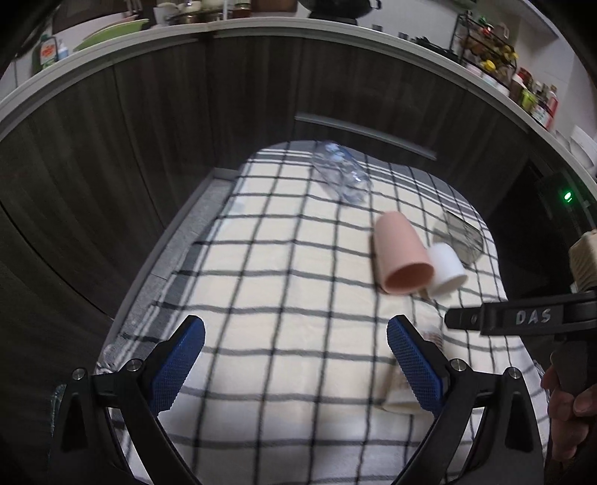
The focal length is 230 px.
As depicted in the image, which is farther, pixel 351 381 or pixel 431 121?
pixel 431 121

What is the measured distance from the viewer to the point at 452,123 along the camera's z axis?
59.2 cm

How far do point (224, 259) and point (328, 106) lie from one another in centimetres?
70.8

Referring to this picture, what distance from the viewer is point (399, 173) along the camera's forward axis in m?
0.47

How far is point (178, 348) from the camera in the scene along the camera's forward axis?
7.9 cm

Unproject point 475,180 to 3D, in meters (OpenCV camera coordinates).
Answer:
(0.775, -0.316, 0.723)

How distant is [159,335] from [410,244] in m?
0.31

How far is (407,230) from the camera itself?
280 mm

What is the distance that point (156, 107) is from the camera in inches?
19.58

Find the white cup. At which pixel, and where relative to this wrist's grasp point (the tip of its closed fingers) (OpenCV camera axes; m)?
(446, 270), offset (0.198, -0.012, 0.122)

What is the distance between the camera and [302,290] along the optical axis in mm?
281

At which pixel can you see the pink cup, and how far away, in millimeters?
[401, 253], 255 millimeters

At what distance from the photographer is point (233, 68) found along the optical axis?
24.52 inches

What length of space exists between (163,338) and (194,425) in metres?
0.10

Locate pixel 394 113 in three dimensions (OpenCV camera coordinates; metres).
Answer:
(0.352, -0.501, 0.651)

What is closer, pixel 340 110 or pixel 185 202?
pixel 340 110

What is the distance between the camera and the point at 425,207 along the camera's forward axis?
0.42m

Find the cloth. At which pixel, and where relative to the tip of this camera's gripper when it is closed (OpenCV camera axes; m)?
(280, 284), offset (-0.019, 0.003, 0.152)

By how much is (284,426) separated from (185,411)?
0.10 m

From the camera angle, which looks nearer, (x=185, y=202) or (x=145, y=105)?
(x=145, y=105)
